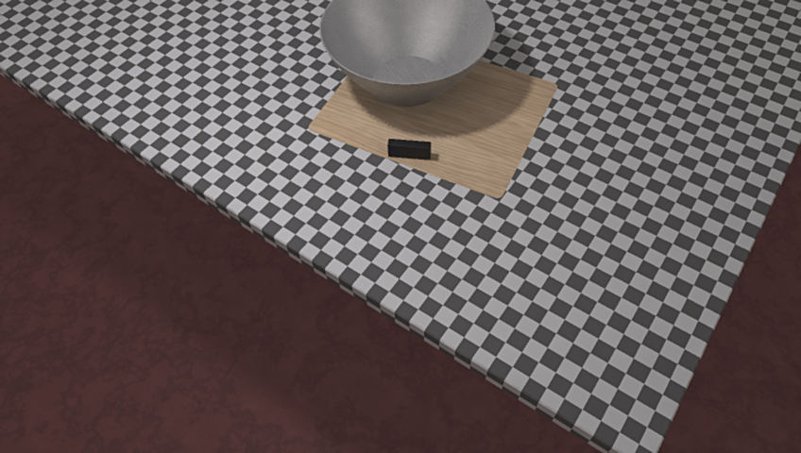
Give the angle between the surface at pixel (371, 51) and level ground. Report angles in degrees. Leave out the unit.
53

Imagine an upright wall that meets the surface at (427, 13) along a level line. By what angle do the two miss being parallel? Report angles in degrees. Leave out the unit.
33

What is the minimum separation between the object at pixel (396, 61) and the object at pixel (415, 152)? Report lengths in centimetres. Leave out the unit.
6

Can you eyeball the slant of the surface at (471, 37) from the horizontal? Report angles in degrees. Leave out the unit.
58

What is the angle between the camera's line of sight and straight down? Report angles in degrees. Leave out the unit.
34

